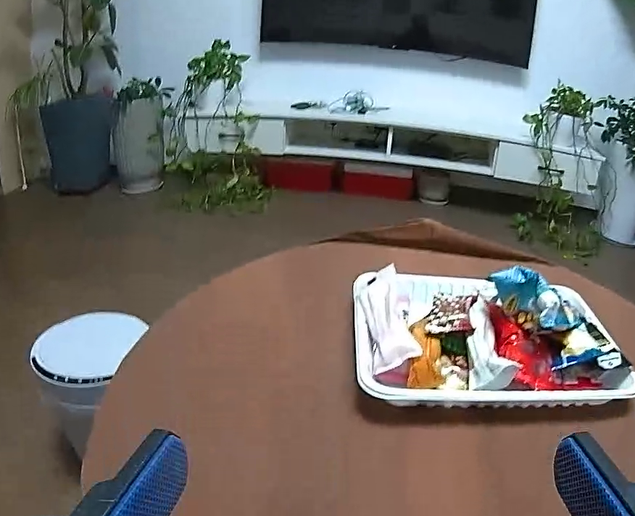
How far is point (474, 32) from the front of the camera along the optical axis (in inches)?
80.86

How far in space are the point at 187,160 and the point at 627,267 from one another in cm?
242.7

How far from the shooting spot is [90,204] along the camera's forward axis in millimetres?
2367

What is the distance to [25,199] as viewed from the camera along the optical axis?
252.8cm

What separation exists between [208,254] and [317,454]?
1.549m

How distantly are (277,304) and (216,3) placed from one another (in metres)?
2.317

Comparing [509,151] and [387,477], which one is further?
[509,151]

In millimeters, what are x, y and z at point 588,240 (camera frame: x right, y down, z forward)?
(1373, -122, 1998)

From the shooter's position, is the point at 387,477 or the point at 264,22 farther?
the point at 264,22

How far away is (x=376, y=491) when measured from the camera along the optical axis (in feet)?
1.151

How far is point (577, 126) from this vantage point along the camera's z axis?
6.378 ft

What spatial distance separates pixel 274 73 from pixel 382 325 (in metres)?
2.229

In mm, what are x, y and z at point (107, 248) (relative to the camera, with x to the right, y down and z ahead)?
(-968, -61, 1910)

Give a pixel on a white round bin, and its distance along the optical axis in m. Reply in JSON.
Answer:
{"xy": [82, 354], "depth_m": 0.766}

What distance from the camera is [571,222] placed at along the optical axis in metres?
2.081

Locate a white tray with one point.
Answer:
(365, 376)

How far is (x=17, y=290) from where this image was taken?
160.9 centimetres

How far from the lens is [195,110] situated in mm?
2425

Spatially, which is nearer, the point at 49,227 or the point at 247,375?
the point at 247,375
